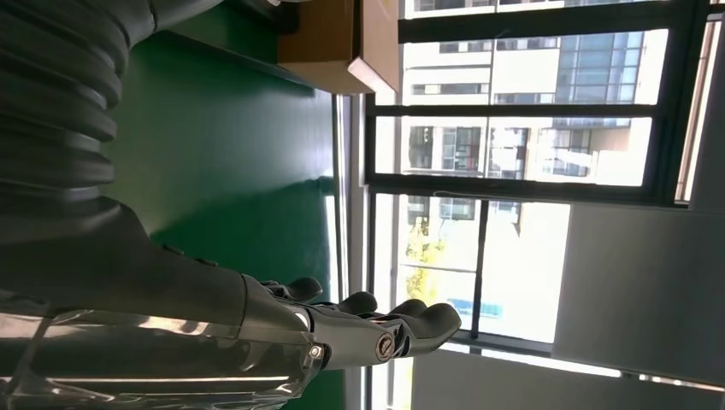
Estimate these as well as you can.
Question: what depth is the belt seen at (x=231, y=163) at
I need it in m.
Answer: ~0.50 m.

Question: Say whether pixel (x=553, y=278) is located less than 2 m from the camera that shot this.
Answer: No.

Question: Can you see whether pixel (x=540, y=276) or pixel (x=613, y=260) is farther from the camera?
Answer: Pixel (x=540, y=276).

Question: Please determine how far apart pixel (x=613, y=260) and the belt seen at (x=231, y=163) are. I need it in m.
Answer: ~2.64 m.

Question: As seen in the photo, which lies farther from the camera: pixel (x=409, y=278) or pixel (x=569, y=39)?
Answer: Pixel (x=409, y=278).

Question: How far back from the lens is pixel (x=652, y=20), in m?
Answer: ~2.25 m.

Question: Estimate how far from the lens pixel (x=580, y=95) is. I need it in m.
Answer: ~2.49 m.

Question: Please determine how far apart pixel (x=580, y=95) and pixel (x=409, y=278) are. I need it in m.
Answer: ~1.90 m.

